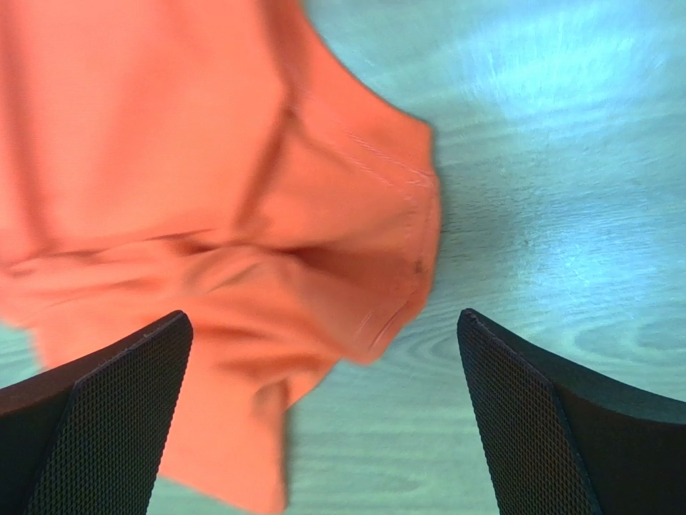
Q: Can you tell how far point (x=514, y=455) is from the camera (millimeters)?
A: 103 millimeters
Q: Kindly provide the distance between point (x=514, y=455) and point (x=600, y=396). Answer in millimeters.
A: 33 millimeters
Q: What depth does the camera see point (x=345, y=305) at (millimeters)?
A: 223 millimeters
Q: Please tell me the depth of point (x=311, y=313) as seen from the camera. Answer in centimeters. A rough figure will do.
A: 23 centimeters
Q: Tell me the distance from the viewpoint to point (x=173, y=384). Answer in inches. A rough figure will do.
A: 5 inches
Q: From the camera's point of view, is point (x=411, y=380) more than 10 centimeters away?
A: yes
